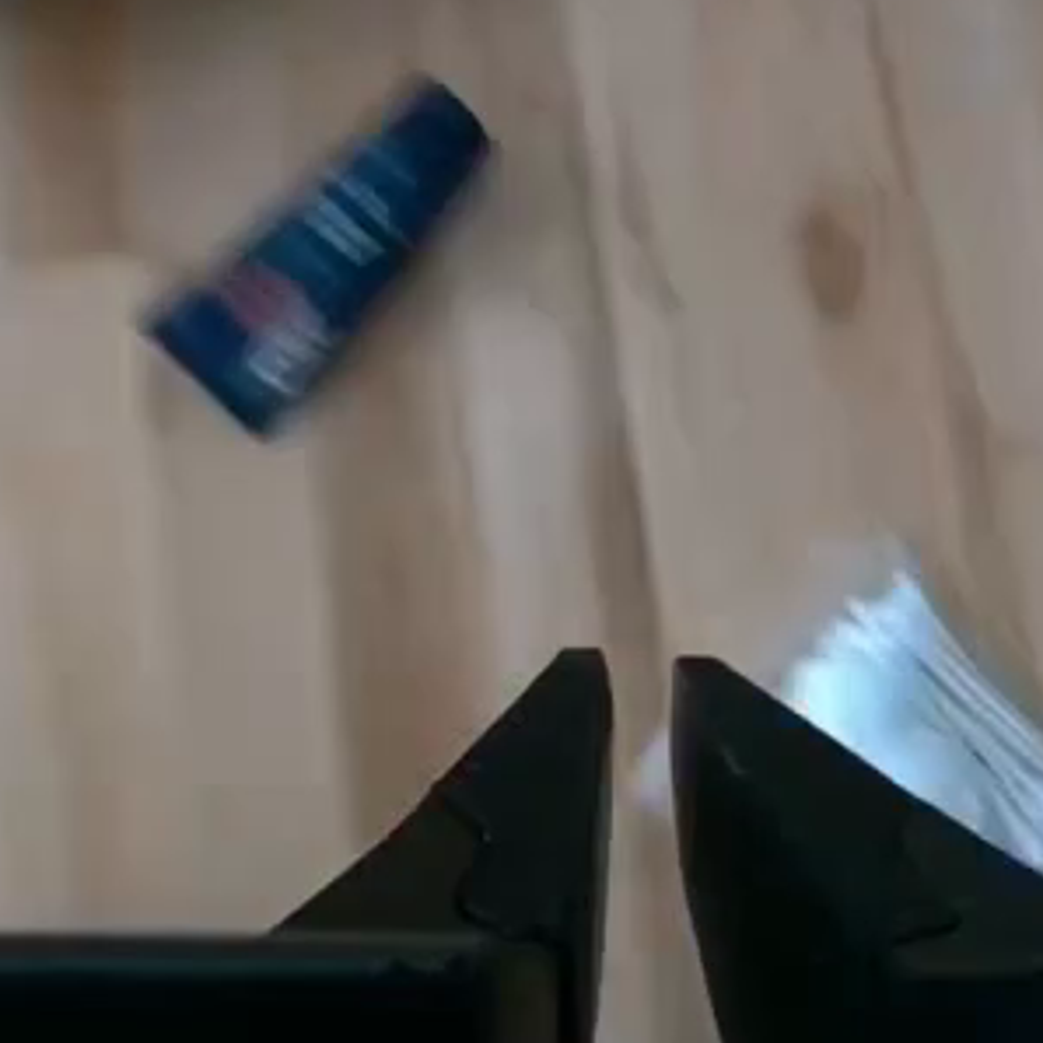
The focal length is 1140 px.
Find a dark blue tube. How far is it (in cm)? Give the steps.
Position in the image: (260, 327)
Edge pixels: (202, 383), (470, 116)
Span in pixels = sqrt((470 - 202)^2 + (383 - 116)^2) = 378 px
Actual span: about 10.3 cm
Depth = focal length * actual span / span in pixels = 1140 * 10.3 / 378 = 31.1 cm
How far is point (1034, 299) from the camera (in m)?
0.328
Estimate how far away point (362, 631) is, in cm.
30.2
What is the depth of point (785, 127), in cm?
33.5
